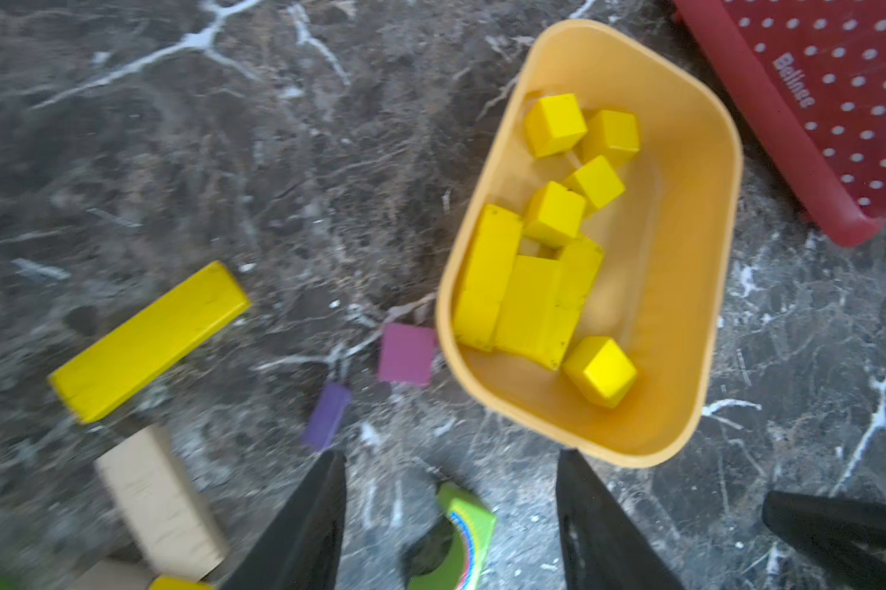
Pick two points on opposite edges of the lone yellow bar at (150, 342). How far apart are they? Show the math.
Physical size ~ 3.2 cm
Edge pixels: (133, 317), (168, 368)
Apparent size = sqrt((168 - 133)**2 + (368 - 317)**2) = 62 px
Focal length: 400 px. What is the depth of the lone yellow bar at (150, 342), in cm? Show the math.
Depth = focal length * physical size / apparent size = 400 * 3.2 / 62 = 20.6 cm
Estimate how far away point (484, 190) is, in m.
0.221
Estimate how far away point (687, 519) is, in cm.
27.8
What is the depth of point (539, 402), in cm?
26.3
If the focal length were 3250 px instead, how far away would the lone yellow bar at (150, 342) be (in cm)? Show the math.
Depth = focal length * physical size / apparent size = 3250 * 3.2 / 62 = 167.7 cm
